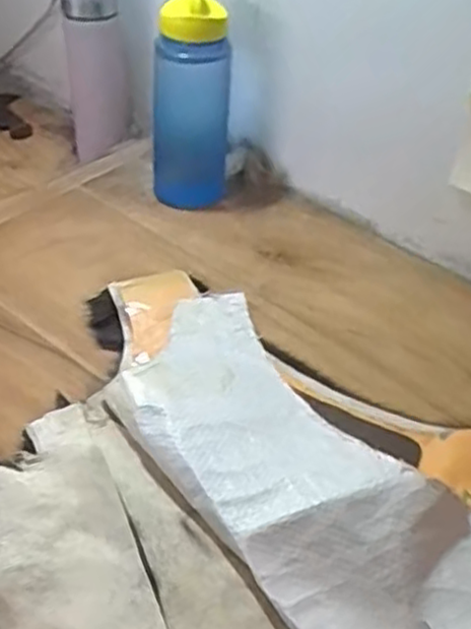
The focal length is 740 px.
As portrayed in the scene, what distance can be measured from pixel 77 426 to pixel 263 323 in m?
0.200

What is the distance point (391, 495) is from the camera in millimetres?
506

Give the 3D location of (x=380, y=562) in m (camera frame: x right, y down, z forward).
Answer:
(0.095, 0.164, 0.487)

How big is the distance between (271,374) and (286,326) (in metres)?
0.075

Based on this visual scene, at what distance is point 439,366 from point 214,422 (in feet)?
0.759

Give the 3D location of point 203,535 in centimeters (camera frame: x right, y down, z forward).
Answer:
(-2.2, 15.2, 51.0)

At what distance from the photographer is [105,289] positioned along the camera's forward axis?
688mm

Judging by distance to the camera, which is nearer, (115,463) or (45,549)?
(45,549)

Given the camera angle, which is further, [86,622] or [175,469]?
[175,469]

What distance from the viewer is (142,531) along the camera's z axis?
20.00 inches

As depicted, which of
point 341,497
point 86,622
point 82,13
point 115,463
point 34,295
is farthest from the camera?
point 82,13

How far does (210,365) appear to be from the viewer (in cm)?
61.9

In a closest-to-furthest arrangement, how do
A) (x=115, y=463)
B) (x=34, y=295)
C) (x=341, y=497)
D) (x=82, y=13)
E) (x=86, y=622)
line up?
(x=86, y=622) → (x=341, y=497) → (x=115, y=463) → (x=34, y=295) → (x=82, y=13)

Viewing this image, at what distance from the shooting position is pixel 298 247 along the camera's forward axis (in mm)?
786

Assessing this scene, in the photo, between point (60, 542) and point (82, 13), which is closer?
point (60, 542)

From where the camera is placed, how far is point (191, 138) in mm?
851

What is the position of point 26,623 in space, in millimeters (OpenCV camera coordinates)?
(-128, 189, 451)

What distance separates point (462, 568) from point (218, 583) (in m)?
0.165

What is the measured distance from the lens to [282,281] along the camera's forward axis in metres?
0.749

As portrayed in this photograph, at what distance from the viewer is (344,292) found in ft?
2.413

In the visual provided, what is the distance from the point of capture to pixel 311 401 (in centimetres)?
61.1

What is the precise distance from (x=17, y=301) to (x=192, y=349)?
0.185 metres

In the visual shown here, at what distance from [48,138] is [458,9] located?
589mm
